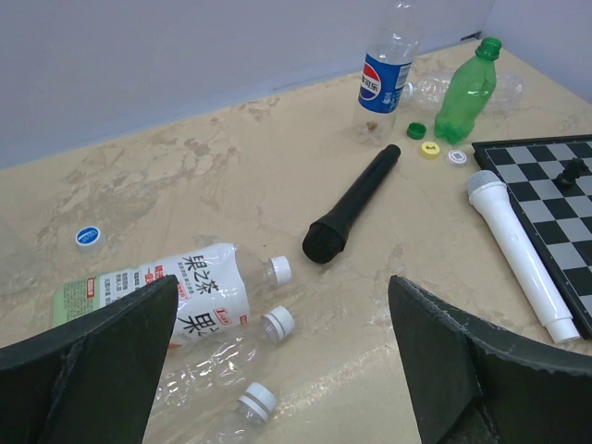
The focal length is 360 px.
Looking through the camera, the open-necked Pepsi bottle at (383, 79) is about 480 mm away.
Of the bench at (277, 176) and the white cap at (280, 271), the one with the larger depth is the bench.
Straight-line distance, the white cap at (280, 271) to the white-labelled bottle at (199, 294): 89 mm.
Between the white-labelled bottle at (199, 294) and the black microphone at (351, 203), the lens is nearest to the white-labelled bottle.
The camera sees pixel (8, 316) at a depth of 389 mm.
